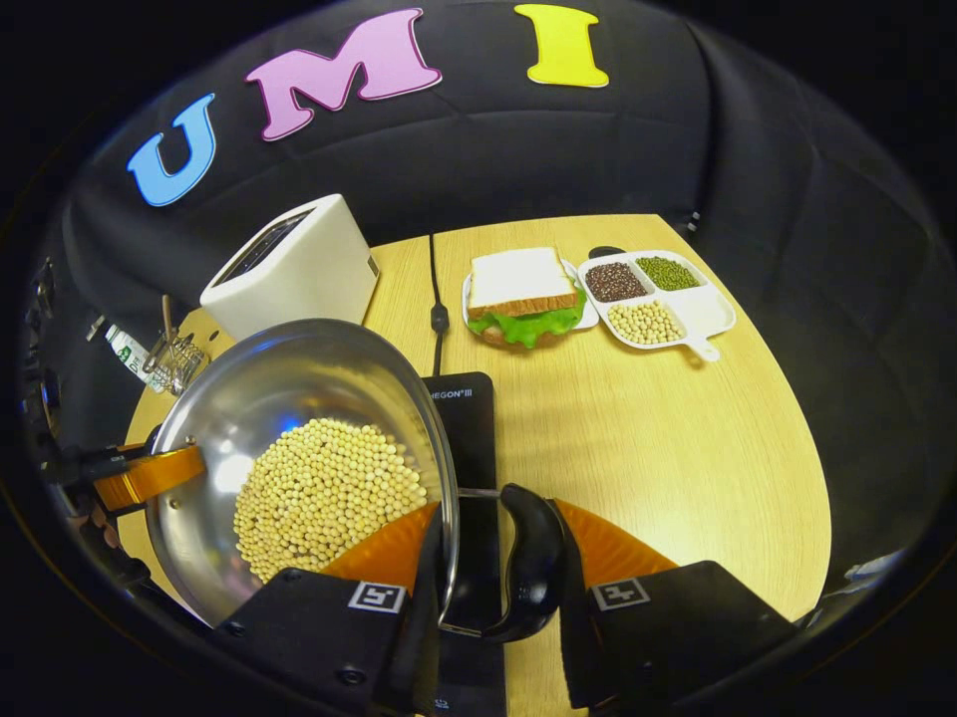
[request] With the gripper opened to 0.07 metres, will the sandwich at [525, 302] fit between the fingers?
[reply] Nope.
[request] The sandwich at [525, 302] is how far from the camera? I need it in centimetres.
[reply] 27.5 centimetres.
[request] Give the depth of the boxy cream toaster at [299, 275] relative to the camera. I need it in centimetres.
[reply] 25.1 centimetres.
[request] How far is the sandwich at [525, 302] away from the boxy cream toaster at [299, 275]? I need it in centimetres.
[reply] 21.4 centimetres.
